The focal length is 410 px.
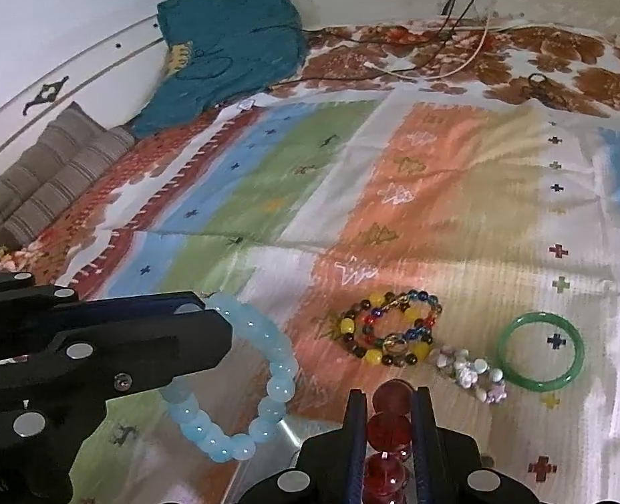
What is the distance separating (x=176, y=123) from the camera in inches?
33.82

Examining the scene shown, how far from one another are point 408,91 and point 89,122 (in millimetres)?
721

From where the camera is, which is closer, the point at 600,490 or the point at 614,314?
the point at 600,490

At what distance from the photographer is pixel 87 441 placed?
1.033ft

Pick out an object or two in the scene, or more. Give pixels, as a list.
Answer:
- dark red bead bracelet [387, 469]
- pale blue bead bracelet [236, 384]

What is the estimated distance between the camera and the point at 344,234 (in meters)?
0.448

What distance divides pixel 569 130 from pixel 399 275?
39.5 cm

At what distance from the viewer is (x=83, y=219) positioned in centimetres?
65.9

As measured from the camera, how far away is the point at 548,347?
0.282m

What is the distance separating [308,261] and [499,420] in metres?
0.234

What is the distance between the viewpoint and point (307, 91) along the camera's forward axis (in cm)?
81.0

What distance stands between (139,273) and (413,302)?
33.8cm

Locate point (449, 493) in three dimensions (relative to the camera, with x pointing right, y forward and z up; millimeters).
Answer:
(26, 68, -48)

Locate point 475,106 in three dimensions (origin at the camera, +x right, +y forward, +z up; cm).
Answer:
(26.0, 61.3, 24.9)

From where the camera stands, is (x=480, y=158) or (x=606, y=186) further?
(x=480, y=158)

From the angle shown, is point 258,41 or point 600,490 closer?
point 600,490

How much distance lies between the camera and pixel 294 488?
0.071 meters

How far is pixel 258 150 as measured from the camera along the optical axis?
0.650 metres
